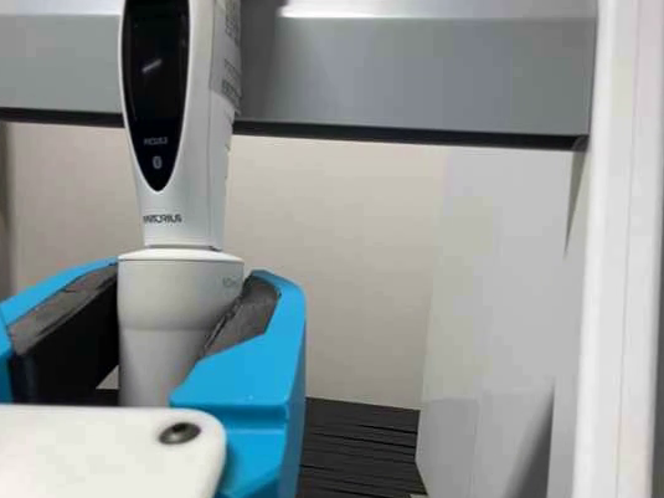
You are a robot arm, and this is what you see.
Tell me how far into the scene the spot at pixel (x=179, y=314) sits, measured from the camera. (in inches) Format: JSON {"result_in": 4.5}
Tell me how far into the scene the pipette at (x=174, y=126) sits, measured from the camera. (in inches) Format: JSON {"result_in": 4.6}
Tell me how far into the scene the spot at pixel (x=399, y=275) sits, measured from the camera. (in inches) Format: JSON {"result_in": 34.3}
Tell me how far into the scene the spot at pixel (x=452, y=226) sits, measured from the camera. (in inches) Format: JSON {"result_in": 18.2}
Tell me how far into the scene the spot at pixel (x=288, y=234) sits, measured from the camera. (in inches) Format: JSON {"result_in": 35.7}
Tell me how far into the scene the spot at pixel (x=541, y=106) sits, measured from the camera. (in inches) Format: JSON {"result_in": 6.6}
